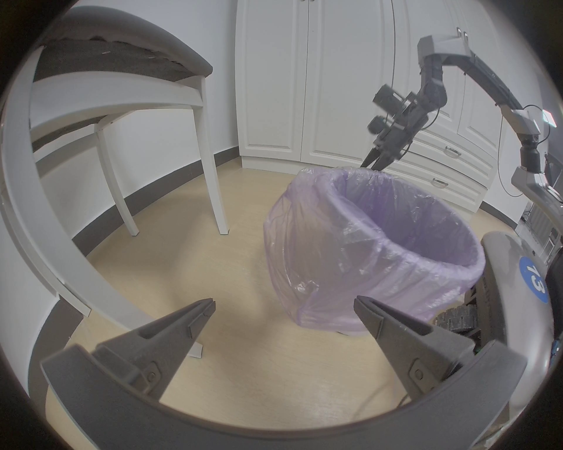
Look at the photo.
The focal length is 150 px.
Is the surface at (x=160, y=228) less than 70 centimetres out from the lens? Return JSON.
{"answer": true}
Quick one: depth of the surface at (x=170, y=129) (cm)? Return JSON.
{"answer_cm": 57.6}
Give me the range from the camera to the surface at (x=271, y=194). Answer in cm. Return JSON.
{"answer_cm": 66.6}
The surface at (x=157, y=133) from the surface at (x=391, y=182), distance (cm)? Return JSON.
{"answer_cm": 91.0}
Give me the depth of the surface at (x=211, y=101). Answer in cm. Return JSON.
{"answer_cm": 73.9}
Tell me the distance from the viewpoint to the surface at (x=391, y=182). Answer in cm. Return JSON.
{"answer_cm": 22.5}
